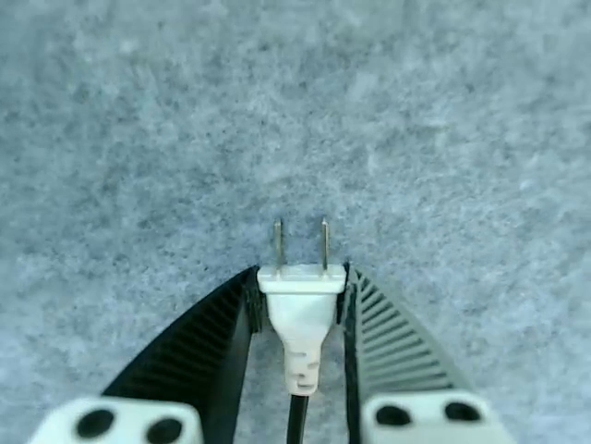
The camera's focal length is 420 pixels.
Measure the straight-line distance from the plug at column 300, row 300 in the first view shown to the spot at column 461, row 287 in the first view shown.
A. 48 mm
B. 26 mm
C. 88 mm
A
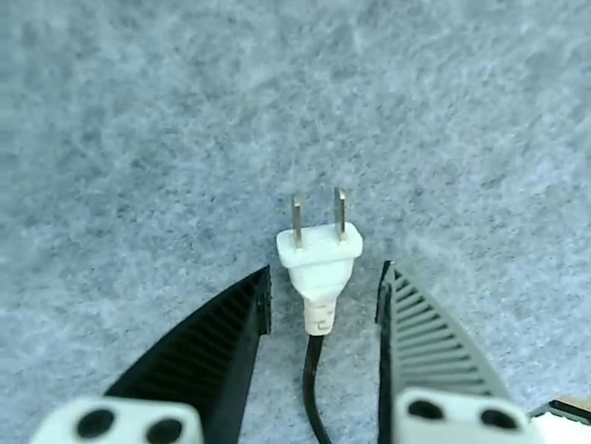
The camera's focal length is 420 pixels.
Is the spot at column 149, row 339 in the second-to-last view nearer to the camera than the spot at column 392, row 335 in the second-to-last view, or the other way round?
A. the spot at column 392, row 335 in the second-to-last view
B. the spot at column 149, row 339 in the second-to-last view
A
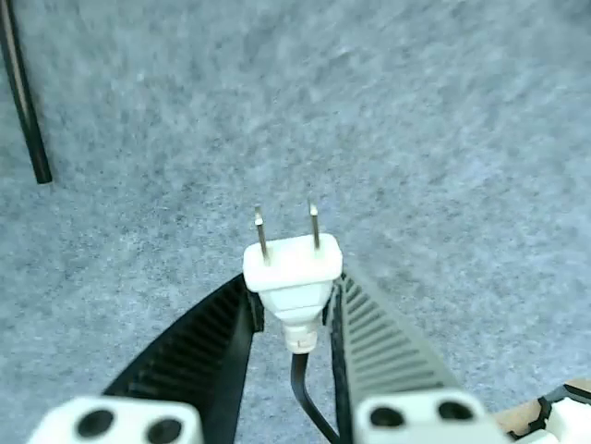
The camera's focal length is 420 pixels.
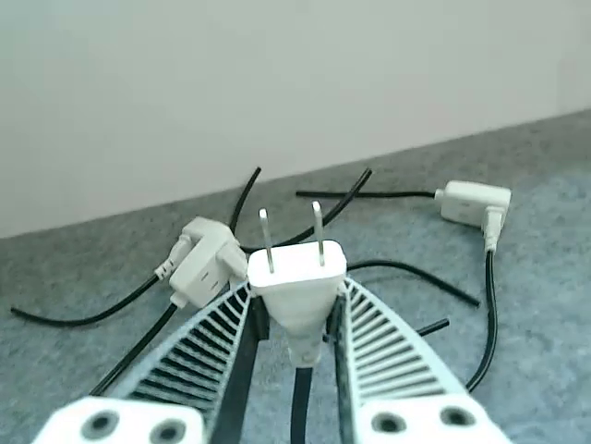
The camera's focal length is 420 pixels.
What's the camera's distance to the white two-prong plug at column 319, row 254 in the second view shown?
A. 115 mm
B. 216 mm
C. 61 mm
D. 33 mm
A
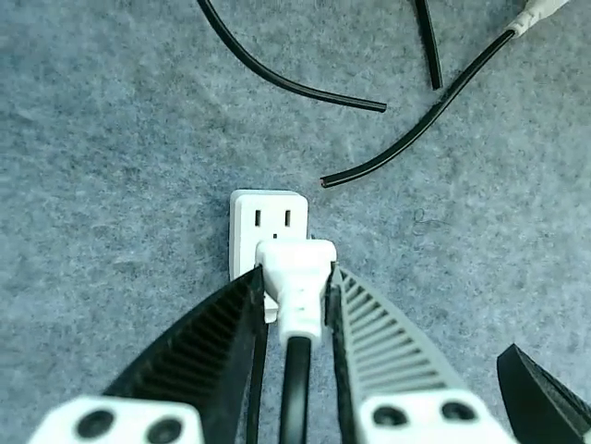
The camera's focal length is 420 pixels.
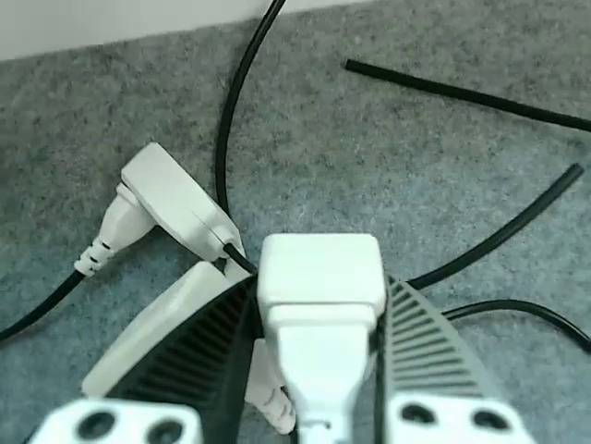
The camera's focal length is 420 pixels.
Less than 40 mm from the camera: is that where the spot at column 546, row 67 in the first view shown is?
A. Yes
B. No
B
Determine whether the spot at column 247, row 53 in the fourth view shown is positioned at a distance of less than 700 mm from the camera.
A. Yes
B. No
A
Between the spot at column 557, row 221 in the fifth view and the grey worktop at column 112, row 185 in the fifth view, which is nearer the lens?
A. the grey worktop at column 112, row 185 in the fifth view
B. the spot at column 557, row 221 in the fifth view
A
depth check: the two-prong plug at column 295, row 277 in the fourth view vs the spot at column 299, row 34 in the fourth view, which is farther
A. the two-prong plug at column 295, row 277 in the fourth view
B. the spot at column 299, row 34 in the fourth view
B
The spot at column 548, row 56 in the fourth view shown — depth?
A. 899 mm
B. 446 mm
B
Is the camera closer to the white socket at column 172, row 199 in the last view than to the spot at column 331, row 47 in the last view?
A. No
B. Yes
B
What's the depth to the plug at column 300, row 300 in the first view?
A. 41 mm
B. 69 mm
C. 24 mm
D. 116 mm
D
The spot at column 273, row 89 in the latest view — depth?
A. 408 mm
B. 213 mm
B
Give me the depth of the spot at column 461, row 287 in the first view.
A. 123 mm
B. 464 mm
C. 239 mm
A
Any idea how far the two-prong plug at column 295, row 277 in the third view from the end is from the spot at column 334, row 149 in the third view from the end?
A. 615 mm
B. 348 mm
B
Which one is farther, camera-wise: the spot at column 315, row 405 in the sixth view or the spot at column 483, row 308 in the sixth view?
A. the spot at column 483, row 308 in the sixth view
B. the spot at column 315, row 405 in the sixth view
A
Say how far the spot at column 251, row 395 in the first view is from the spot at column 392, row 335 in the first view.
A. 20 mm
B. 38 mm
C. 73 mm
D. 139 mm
C
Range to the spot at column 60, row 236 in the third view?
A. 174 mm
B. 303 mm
A
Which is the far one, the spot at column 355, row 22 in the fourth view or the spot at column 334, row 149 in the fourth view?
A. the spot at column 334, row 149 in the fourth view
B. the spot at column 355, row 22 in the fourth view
A
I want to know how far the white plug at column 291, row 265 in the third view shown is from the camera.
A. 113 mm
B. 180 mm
A
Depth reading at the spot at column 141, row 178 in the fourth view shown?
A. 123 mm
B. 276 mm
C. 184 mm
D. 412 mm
D
